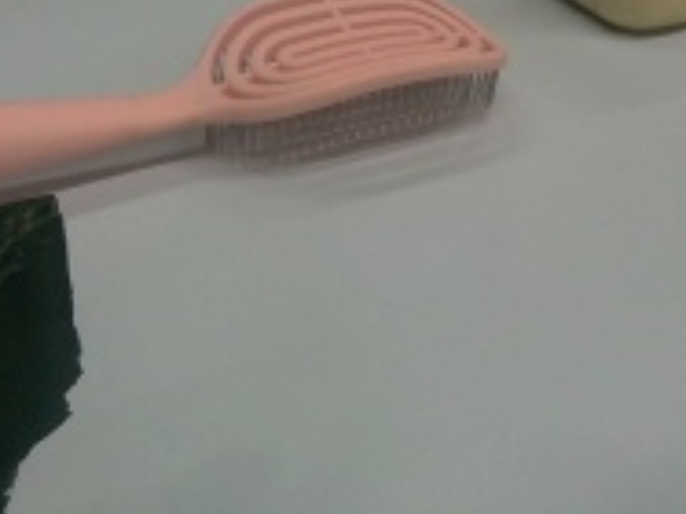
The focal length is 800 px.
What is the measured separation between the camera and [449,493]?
189 millimetres

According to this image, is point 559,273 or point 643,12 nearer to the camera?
point 559,273

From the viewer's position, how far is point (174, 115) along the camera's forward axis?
27.2 centimetres

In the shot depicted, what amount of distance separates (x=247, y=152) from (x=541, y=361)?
12.7 cm

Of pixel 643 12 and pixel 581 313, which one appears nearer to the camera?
pixel 581 313

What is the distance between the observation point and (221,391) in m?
0.21

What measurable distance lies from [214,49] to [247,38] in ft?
0.04

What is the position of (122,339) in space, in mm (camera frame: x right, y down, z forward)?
(-60, 22, 226)

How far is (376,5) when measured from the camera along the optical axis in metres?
0.31

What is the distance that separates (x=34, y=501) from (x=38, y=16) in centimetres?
26.6

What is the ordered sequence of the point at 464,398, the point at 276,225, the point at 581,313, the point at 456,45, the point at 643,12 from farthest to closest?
the point at 643,12 > the point at 456,45 > the point at 276,225 > the point at 581,313 > the point at 464,398

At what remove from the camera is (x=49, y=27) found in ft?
1.22

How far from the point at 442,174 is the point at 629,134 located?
0.08 metres

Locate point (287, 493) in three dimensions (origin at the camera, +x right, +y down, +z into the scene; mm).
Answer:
(-12, 54, 189)

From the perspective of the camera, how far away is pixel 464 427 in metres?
0.20

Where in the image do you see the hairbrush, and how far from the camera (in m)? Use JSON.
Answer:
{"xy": [218, 93], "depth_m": 0.277}

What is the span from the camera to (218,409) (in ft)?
0.68

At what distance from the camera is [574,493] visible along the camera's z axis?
0.19 m
